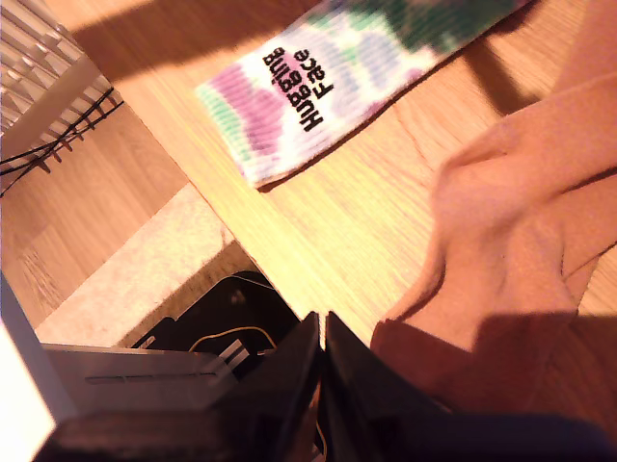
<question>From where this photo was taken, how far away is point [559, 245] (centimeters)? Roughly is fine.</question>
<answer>Approximately 20 centimeters.</answer>
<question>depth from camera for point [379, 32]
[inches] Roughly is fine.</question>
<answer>Approximately 9 inches.</answer>
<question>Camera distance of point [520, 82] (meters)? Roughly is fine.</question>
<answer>Approximately 0.22 meters.</answer>
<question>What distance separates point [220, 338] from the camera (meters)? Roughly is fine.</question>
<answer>Approximately 0.83 meters.</answer>
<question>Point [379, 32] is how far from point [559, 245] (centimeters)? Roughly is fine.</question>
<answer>Approximately 14 centimeters.</answer>
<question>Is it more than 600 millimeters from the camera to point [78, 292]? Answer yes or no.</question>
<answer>Yes.</answer>
